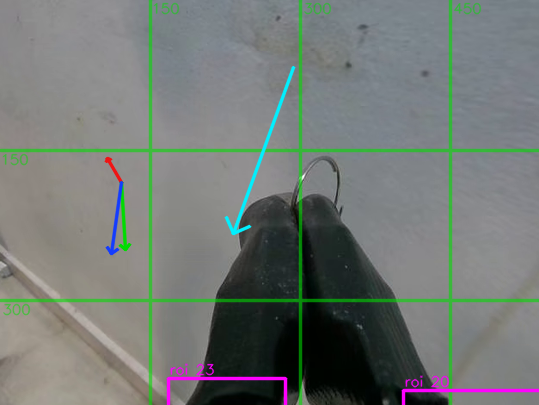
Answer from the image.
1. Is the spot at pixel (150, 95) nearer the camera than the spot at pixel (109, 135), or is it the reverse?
That's the spot at pixel (150, 95).
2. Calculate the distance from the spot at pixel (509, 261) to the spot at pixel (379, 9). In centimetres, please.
That's roughly 19.5 cm.
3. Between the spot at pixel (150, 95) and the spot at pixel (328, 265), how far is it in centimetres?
About 38.6 cm, straight-line.
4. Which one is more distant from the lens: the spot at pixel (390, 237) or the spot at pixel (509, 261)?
The spot at pixel (390, 237), by depth.
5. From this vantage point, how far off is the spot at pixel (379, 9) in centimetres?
The depth is 23.1 cm.
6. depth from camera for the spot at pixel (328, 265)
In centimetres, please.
Maybe 6.5 cm.
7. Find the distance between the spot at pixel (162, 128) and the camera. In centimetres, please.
I'd estimate 40.6 cm.
